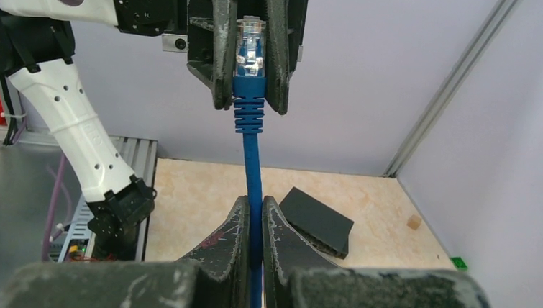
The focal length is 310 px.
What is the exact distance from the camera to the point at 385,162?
100.2 cm

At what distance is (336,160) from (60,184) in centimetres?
70.7

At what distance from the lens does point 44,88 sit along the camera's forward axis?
1.273 feet

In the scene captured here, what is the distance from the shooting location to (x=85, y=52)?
624 mm

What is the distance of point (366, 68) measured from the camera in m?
0.768

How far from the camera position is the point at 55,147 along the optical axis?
67.9 cm

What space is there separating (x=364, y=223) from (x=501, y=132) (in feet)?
1.216

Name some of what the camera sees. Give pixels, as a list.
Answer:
- blue cable [252,151]
- clear plug [249,46]

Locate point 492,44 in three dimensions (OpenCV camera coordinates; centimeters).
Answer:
(52.9, -26.1, 74.9)

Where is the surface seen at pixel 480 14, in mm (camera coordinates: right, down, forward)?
(484, -324, 727)

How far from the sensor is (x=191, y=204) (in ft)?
2.194

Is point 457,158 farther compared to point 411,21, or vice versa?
point 457,158

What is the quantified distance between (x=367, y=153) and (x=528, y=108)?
401 millimetres

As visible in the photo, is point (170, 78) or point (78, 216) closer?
point (78, 216)

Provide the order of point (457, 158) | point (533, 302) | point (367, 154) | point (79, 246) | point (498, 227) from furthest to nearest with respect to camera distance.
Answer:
point (367, 154)
point (457, 158)
point (498, 227)
point (533, 302)
point (79, 246)

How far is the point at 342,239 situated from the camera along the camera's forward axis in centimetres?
64.3

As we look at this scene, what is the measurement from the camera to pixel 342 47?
2.359ft

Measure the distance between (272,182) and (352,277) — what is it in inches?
30.25
